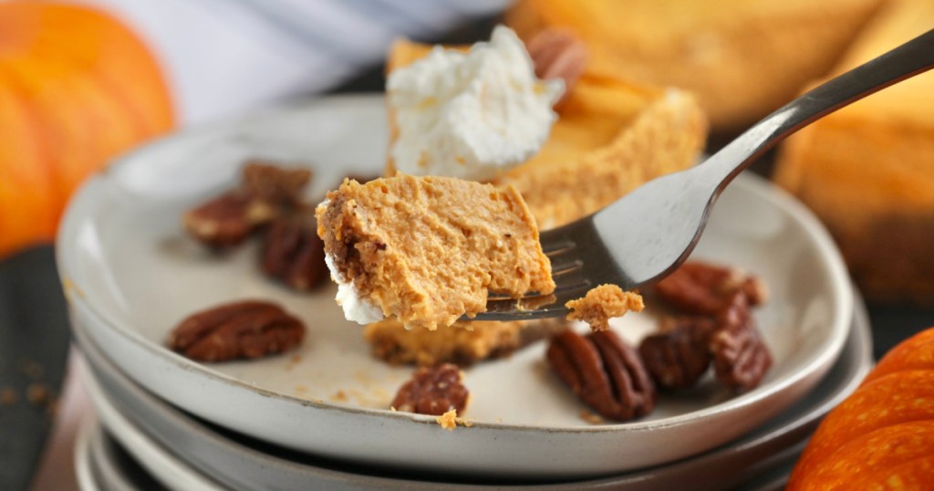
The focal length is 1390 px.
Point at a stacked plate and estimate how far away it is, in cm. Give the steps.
Position in the image: (355, 388)
Edges: (75, 315), (854, 382)
Apparent span = √((854 - 75)² + (382 - 315)²) = 782 px
Physical span ≈ 17.3 cm
Distance = focal length × physical span / apparent span = 1390 × 17.3 / 782 = 30.8 cm
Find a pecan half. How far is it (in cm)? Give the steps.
Position in the image: (236, 332)
Edges: (168, 339), (304, 326)
Apparent span = √((304 - 168)² + (339 - 326)²) = 137 px
Physical span ≈ 3.1 cm
Distance = focal length × physical span / apparent span = 1390 × 3.1 / 137 = 31.5 cm
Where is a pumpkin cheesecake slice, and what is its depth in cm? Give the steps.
Position in the image: (586, 141)
Edges: (389, 132), (703, 146)
Apparent span = √((703 - 389)² + (146 - 132)²) = 314 px
Physical span ≈ 8.1 cm
Distance = focal length × physical span / apparent span = 1390 × 8.1 / 314 = 35.9 cm
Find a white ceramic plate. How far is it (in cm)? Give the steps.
Position in the image: (316, 474)
Edges: (98, 394), (854, 389)
Apparent span = √((854 - 98)² + (394 - 389)²) = 756 px
Physical span ≈ 15.4 cm
Distance = focal length × physical span / apparent span = 1390 × 15.4 / 756 = 28.3 cm
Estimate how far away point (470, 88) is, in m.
0.311
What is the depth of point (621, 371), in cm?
30.6
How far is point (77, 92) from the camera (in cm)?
44.0
